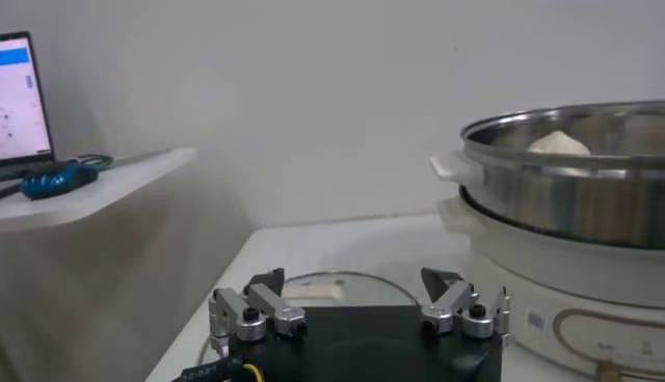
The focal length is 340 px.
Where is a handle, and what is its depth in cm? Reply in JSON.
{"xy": [455, 167], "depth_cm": 36.7}
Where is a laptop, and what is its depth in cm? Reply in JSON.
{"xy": [26, 144], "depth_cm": 64.8}
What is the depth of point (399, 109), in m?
0.683
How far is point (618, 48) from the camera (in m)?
0.610
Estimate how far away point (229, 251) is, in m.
0.827
